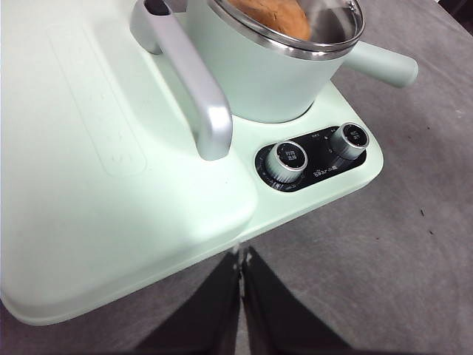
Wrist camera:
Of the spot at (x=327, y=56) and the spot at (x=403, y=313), the spot at (x=327, y=56) is higher.
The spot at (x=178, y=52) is 4.9 in above the table.
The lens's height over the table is 11.2 in.
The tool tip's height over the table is 6.7 in.
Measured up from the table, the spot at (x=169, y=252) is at 3.3 in.
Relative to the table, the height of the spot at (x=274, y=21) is 5.0 in.
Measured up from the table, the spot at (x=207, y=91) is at 5.0 in.
